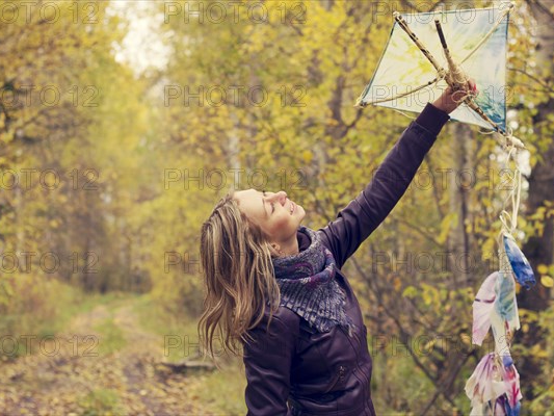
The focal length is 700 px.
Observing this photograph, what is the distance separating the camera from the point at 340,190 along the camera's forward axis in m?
5.91

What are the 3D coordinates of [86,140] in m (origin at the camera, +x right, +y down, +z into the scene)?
(-4.38, -1.54, 16.03)

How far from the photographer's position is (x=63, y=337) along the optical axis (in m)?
12.8

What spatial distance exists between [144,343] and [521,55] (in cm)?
928

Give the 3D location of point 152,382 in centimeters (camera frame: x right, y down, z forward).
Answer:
(-169, 235, 942)

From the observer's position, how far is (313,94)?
23.1 feet

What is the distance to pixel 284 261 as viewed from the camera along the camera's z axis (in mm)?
2575

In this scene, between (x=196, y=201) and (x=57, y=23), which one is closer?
(x=57, y=23)

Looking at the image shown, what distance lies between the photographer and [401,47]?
290cm

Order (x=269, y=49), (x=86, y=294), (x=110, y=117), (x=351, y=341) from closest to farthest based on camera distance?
(x=351, y=341) → (x=269, y=49) → (x=110, y=117) → (x=86, y=294)

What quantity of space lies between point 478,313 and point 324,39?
14.7 feet

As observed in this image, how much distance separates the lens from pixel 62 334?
13157 millimetres

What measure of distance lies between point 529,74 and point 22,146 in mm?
10578

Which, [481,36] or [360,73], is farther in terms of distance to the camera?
[360,73]

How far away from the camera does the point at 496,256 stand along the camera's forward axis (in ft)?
18.2

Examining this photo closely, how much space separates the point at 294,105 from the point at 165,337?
7037 mm

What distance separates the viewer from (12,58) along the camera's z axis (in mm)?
11014

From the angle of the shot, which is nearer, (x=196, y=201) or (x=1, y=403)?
(x=1, y=403)

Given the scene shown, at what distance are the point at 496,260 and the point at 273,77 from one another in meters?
5.05

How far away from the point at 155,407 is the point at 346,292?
574 centimetres

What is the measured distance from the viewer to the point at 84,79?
44.7 ft

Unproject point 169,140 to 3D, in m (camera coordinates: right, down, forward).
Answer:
(-2.14, -1.34, 13.94)

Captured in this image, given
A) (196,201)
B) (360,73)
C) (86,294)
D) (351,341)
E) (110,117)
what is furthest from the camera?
(86,294)
